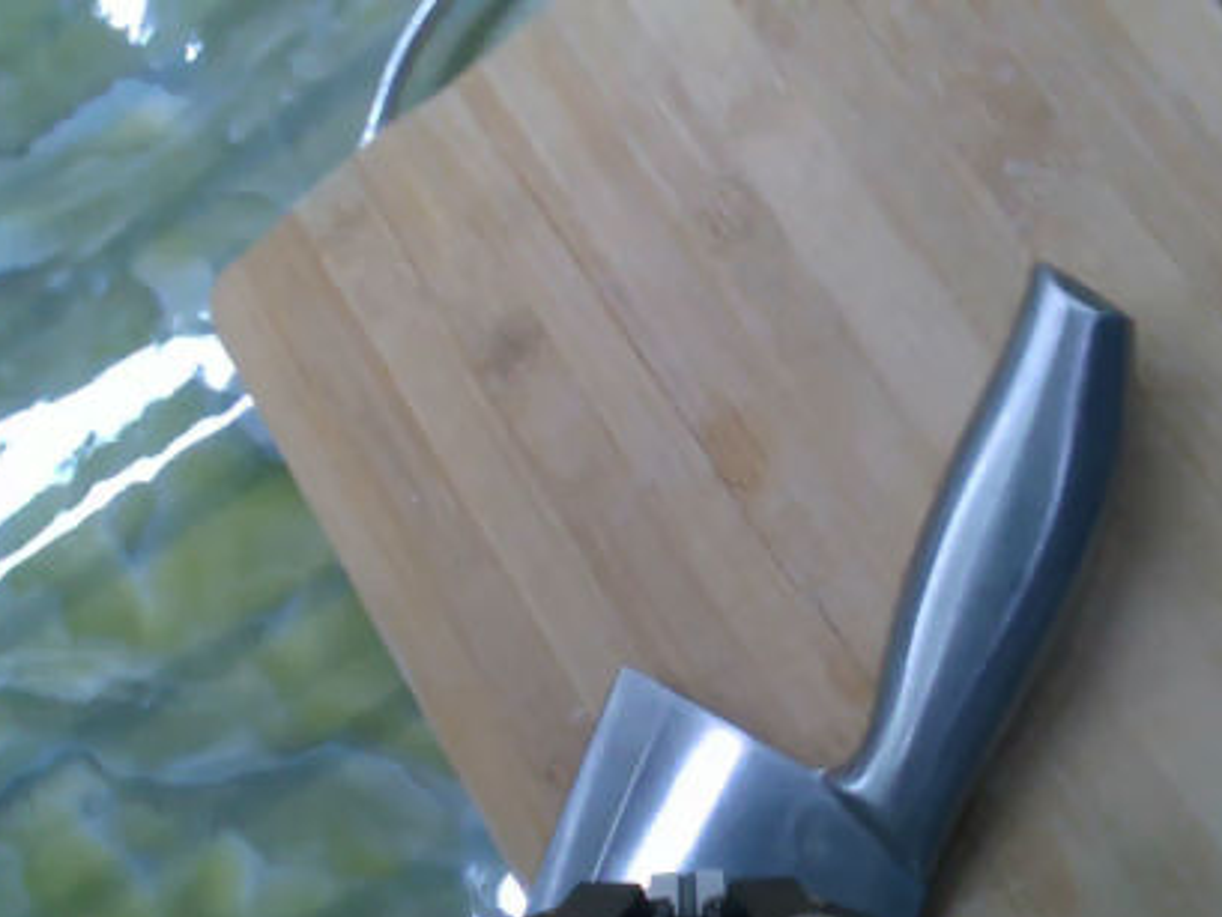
Check the length of the handle at (1035, 461).
0.112 m
i need the depth for the handle at (1035, 461)
0.257 m
camera to the board at (616, 324) distance pls
0.315 m
How wide is the handle at (1035, 461) where the fingers would close on it?
0.030 m
